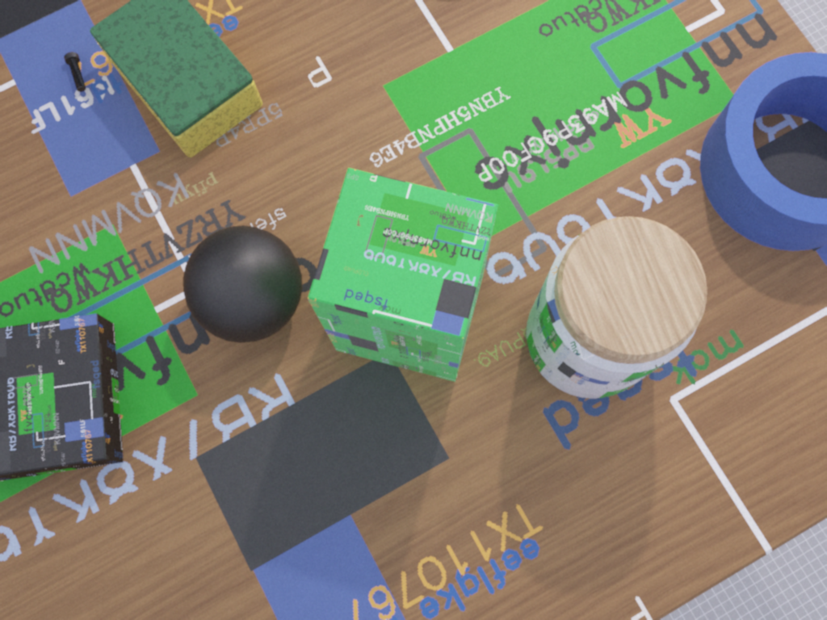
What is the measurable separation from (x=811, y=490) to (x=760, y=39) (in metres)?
0.29

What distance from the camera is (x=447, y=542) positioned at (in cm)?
48.1

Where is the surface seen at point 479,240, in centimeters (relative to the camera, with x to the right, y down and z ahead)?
(3.0, -3.2, 39.2)

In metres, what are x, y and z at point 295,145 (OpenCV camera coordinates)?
(-0.075, -0.105, 0.540)

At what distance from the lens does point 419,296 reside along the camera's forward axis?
15.20 inches

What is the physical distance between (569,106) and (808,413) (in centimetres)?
23.5

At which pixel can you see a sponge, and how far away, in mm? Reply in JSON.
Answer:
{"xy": [178, 69], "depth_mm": 513}

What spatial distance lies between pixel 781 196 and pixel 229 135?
33.4 cm

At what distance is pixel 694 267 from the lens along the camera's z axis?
39.7 centimetres

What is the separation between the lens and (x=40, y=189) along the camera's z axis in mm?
537

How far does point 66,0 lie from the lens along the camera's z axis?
1.02 meters

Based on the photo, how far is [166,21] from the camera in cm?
52.1

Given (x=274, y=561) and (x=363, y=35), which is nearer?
(x=274, y=561)

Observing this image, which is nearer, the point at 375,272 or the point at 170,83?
the point at 375,272

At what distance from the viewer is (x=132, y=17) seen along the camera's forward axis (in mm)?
523

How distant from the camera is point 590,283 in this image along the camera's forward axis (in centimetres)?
39.6

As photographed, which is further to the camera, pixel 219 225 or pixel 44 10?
pixel 44 10

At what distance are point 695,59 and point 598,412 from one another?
0.787 feet

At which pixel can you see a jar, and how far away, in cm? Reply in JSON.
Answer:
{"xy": [615, 307], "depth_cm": 39.3}
